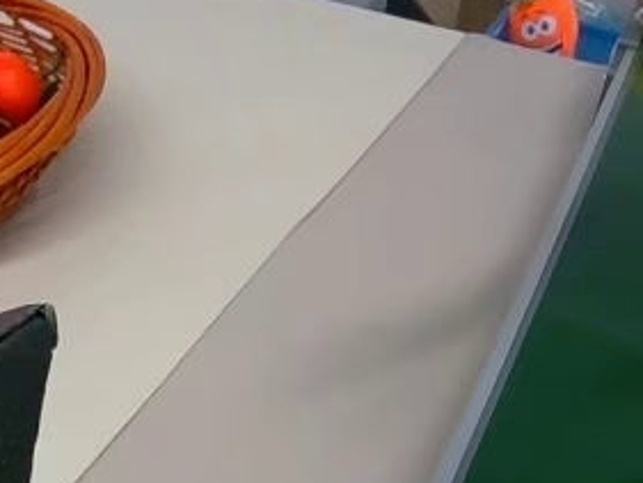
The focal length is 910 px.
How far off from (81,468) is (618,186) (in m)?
0.268

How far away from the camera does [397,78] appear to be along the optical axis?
25.51 inches

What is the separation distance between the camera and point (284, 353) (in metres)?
0.413

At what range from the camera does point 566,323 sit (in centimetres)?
33.7

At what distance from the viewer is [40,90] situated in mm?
496

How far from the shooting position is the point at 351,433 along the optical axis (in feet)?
1.236

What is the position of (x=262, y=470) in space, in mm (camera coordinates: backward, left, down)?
(-357, 24, 92)

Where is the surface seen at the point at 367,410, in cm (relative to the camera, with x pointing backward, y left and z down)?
(-38.8, -1.9, 7.3)

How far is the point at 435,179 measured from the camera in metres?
0.545

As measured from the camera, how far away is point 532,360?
0.320 metres

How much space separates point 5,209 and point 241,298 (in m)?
0.132

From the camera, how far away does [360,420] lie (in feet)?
1.257

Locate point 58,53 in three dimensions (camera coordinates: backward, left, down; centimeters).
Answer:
(-51.4, 15.1, -10.8)

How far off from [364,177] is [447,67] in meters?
0.170

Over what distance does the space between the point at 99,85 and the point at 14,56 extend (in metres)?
0.065

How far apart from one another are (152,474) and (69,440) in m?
0.038

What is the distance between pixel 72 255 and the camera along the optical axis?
1.505ft

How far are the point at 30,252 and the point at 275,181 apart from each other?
0.483 ft
